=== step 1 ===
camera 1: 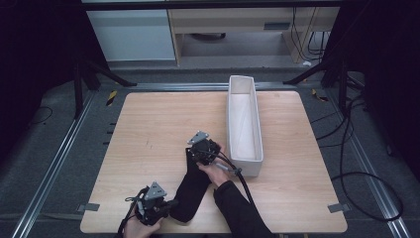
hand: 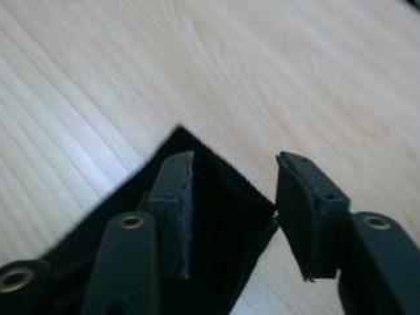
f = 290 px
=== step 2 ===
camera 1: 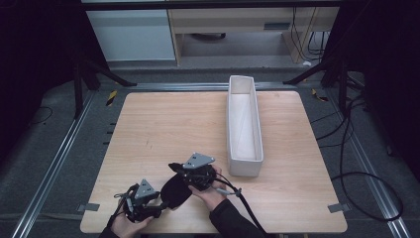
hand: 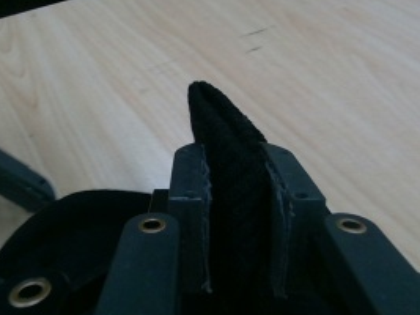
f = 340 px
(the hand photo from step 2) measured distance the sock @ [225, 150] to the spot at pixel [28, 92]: 202 mm
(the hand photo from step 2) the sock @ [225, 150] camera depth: 98 mm
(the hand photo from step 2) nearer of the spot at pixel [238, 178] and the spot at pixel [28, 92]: the spot at pixel [238, 178]
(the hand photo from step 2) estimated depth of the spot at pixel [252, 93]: 245 mm
